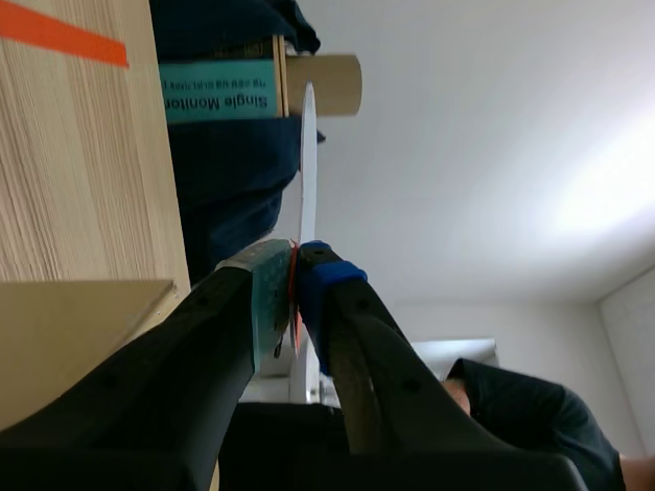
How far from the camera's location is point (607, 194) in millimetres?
1477

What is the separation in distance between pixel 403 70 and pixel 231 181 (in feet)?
2.344

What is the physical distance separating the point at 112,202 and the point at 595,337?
2.759 meters

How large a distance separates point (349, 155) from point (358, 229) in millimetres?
475

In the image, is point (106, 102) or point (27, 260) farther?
point (106, 102)

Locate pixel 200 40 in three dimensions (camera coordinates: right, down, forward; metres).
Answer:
(-0.140, -0.226, 0.447)

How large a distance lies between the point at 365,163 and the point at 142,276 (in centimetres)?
107.5

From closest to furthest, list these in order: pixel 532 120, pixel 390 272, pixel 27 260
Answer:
1. pixel 27 260
2. pixel 532 120
3. pixel 390 272

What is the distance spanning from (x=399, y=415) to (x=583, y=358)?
9.133 feet

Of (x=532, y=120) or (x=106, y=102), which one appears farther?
(x=532, y=120)

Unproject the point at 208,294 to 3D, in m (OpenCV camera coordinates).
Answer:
(-0.026, 0.011, 0.090)

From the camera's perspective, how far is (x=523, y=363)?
2.368 meters

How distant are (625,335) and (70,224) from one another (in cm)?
272.2

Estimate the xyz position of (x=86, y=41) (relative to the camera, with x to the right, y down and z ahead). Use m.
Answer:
(-0.170, -0.144, 0.286)

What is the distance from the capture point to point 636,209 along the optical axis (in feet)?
5.103

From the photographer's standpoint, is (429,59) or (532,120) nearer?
(429,59)

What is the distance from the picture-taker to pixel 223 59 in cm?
46.9

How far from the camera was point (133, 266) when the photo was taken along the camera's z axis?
1.145 ft

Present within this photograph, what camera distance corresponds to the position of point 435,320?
2520 mm

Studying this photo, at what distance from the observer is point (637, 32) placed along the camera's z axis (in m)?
0.928

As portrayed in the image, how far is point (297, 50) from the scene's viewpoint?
51.5cm

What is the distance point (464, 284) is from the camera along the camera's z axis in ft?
7.279

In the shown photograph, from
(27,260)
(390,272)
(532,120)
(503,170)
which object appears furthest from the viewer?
(390,272)
